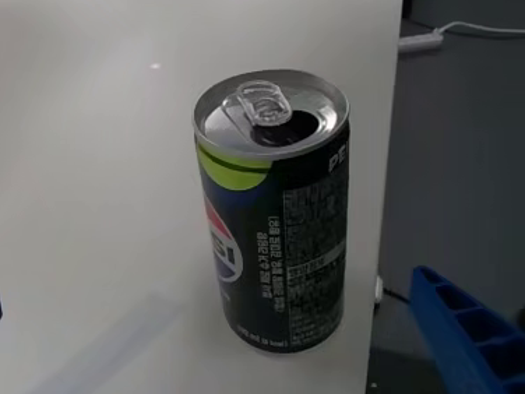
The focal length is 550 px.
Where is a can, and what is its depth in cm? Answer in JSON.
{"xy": [271, 213], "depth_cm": 17.9}
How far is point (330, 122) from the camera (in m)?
0.18
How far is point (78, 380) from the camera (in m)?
0.22
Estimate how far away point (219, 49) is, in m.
0.45
